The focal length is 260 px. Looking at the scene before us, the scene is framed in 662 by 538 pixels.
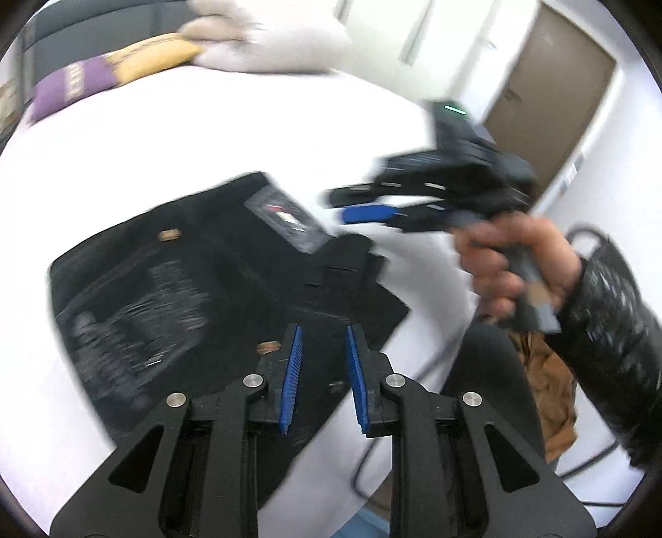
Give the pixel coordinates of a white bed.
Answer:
[206,135]

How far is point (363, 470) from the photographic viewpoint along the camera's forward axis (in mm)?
205

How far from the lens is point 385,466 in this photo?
21.1 centimetres

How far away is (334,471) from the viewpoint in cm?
20.0

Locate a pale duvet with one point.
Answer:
(265,37)

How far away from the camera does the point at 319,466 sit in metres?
0.201

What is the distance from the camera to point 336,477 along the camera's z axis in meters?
0.197

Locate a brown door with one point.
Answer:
(550,95)

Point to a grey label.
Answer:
(286, 217)

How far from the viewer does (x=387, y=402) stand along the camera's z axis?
0.071 metres

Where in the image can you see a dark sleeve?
(612, 339)
